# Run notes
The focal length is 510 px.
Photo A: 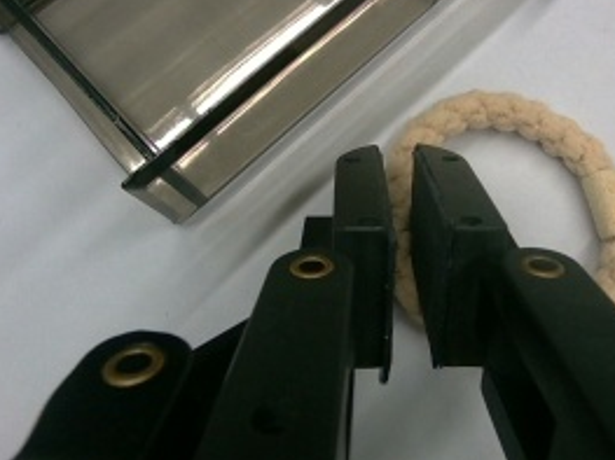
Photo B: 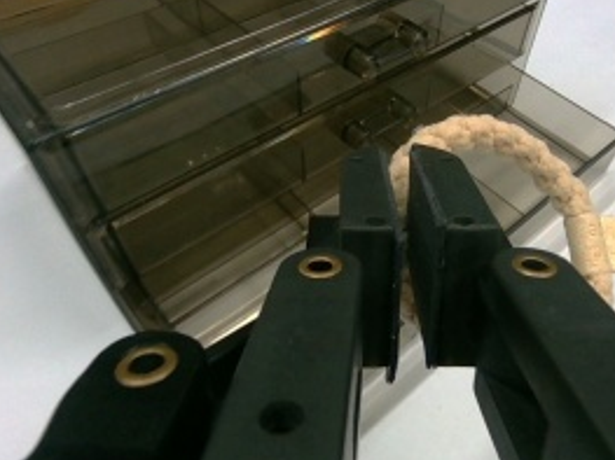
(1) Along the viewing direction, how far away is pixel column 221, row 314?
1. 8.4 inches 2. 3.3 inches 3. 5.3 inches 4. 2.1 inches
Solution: 1.
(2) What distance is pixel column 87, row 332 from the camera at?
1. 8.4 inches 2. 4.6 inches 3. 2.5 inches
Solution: 1.
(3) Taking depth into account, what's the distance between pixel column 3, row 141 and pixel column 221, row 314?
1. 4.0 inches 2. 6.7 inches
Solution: 2.
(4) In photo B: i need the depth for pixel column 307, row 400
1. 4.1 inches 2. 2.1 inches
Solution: 2.
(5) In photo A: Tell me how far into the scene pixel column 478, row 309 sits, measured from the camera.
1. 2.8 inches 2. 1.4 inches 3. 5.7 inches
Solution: 1.
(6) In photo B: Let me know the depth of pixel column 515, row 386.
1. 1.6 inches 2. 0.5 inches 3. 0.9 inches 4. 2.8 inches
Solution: 4.
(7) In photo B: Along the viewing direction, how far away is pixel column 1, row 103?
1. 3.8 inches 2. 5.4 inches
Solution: 2.
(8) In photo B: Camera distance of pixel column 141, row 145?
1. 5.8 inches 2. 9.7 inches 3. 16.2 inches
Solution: 1.
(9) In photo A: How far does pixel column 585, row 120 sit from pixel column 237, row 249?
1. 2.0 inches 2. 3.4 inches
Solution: 2.
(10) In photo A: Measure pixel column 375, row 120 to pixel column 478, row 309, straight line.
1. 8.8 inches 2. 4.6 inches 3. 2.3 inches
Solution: 3.
